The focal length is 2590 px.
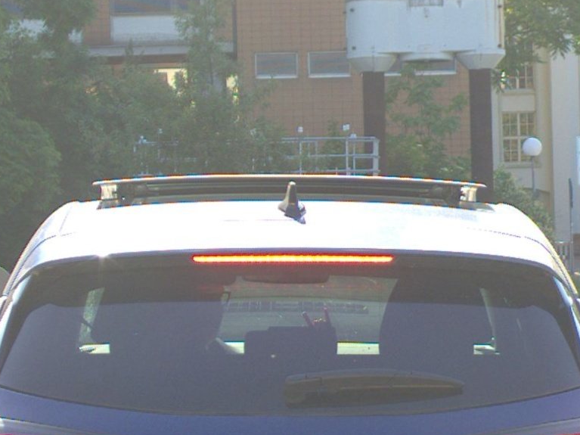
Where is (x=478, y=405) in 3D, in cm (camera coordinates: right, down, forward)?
(37, 36, 503)

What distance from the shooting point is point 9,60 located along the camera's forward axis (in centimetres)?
5313

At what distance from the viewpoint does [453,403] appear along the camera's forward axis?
4908mm

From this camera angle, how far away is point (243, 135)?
4121 centimetres

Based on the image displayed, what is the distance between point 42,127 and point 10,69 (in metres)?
2.55

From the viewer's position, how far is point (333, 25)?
261 feet

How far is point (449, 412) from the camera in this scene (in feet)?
16.1

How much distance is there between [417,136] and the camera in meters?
63.9

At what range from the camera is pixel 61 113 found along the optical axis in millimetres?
61669

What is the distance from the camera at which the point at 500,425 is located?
4.99 m

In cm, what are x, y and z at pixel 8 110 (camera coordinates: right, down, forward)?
(-593, -224, 5491)

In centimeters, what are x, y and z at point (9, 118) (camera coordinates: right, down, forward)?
(-582, -204, 5405)

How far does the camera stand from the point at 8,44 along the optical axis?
2121 inches
